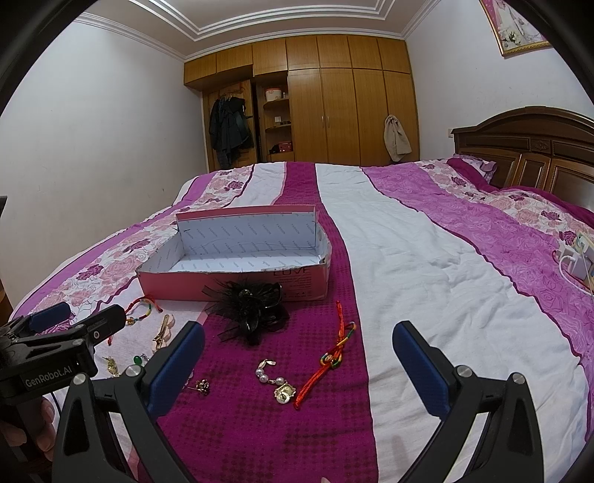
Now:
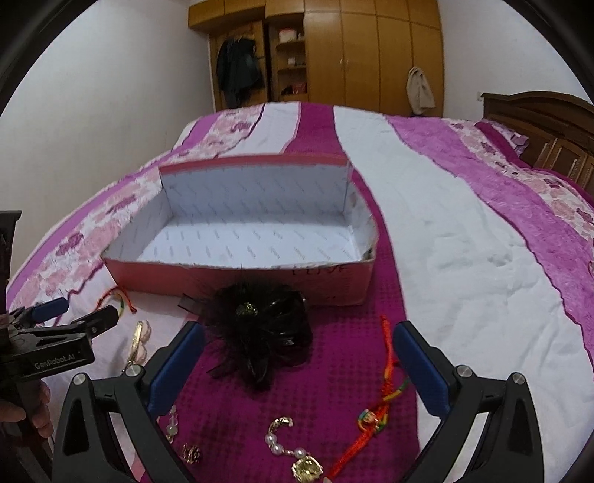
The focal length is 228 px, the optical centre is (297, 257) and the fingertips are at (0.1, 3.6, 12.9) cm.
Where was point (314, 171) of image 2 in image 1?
[291, 216]
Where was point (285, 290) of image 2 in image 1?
[269, 284]
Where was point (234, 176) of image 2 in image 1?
[233, 222]
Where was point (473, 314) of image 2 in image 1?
[411, 297]
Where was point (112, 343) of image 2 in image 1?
[141, 331]
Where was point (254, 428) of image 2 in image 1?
[248, 367]
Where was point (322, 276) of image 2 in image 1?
[293, 276]
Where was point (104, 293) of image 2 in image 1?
[133, 301]
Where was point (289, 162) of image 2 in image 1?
[273, 211]
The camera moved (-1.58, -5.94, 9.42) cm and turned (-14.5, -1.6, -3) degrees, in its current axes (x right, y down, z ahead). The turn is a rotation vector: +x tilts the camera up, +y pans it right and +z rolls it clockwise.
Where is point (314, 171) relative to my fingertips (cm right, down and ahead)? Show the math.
Match in image 1: (291, 216)
Lens distortion: too large to triangulate
Depth ≈ 26.9 cm
Right of the camera ≈ 2.1 cm
Down from the camera ≈ -10.7 cm
From the fingertips = (right, down, depth) - fingertips = (2.1, -10.7, 26.9) - (0.1, 3.6, 12.9) = (2.0, -14.3, 14.0) cm
If I closed now, would that point be between the fingertips? no
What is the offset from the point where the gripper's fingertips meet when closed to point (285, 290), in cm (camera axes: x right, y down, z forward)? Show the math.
Match in image 1: (269, 284)
Lens distortion: small
Corrected for the turn = (269, 284) rotated by (14.5, 1.6, 3) degrees = (276, 225)
Shift in y = 225 - 290 = -65 px
Pixels from centre = 225 - 257 = -32 px
Depth = (focal length × move down - pixels from centre × move ahead) / shift = (228 × (-5.94) - (-32) × 9.42) / (-65) = (-1354.32 - (-301.44)) / (-65) = -1052.88 / (-65) = 16.2 cm
Right of the camera = (x - centre x) × depth / focal length = (285 - 297) × 16.2 / 228 = -0.9 cm
Down from the camera = (y - centre y) × depth / focal length = (290 - 257) × 16.2 / 228 = 2.3 cm
From the fingertips = (right, down, depth) - fingertips = (-0.9, 2.3, 16.2) - (0.1, 3.6, 12.9) = (-1.0, -1.3, 3.3) cm
If I closed now, would that point be between the fingertips? no
